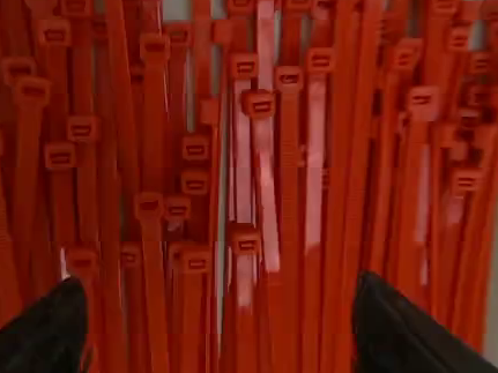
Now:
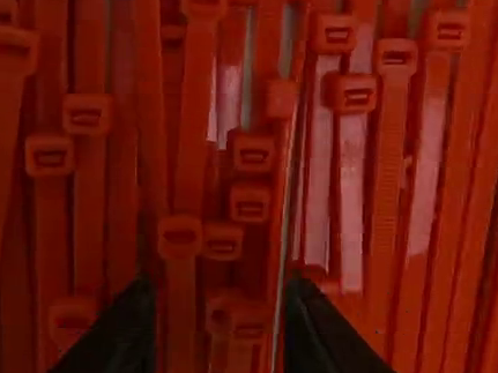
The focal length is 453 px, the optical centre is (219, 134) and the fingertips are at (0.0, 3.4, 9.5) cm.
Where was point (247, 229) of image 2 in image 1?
[193, 198]
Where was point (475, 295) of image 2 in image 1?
[359, 235]
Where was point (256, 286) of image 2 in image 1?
[202, 235]
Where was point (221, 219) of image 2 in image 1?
[176, 193]
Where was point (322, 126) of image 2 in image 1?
[243, 126]
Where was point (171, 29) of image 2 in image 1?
[135, 69]
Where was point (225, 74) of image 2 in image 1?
[174, 95]
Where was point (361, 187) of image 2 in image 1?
[271, 167]
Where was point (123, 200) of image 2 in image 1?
[109, 183]
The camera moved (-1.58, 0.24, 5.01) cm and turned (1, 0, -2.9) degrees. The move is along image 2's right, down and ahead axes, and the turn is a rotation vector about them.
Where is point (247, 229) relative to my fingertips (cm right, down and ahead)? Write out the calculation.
Same point in image 1: (193, 198)
Lens distortion: small
Corrected for the turn = (193, 198) rotated by (-1, 0, 2.9) degrees = (190, 205)
Disparity in x = 190 - 247 = -57 px
Pixels from centre = 190 - 219 = -29 px
Depth = (focal length · move right - pixels from centre · move ahead) / disparity = (453 · (-1.58) - (-29) · 5.01) / (-57) = (-715.74 - (-145.29)) / (-57) = -570.45 / (-57) = 10.0 cm
Right of the camera = (x - centre x) · depth / focal length = (247 - 219) · 10.0 / 453 = 0.6 cm
Down from the camera = (y - centre y) · depth / focal length = (229 - 134) · 10.0 / 453 = 2.1 cm
From the fingertips = (right, down, depth) - fingertips = (0.6, 2.1, 10.0) - (0.0, 3.4, 9.5) = (0.6, -1.3, 0.5) cm
Would closing now pinch that exact spot? maybe
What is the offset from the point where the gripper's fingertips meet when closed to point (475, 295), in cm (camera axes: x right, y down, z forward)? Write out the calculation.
Same point in image 1: (359, 235)
Lens distortion: small
Corrected for the turn = (359, 235) rotated by (-1, 0, 2.9) degrees = (354, 250)
Disparity in x = 354 - 475 = -121 px
Pixels from centre = 354 - 219 = 135 px
Depth = (focal length · move right - pixels from centre · move ahead) / disparity = (453 · (-1.58) - 135 · 5.01) / (-121) = (-715.74 - 676.35) / (-121) = -1392.09 / (-121) = 11.5 cm
Right of the camera = (x - centre x) · depth / focal length = (475 - 219) · 11.5 / 453 = 6.5 cm
Down from the camera = (y - centre y) · depth / focal length = (295 - 134) · 11.5 / 453 = 4.1 cm
From the fingertips = (right, down, depth) - fingertips = (6.5, 4.1, 11.5) - (0.0, 3.4, 9.5) = (6.5, 0.7, 2.0) cm
Would closing now pinch that exact spot? no
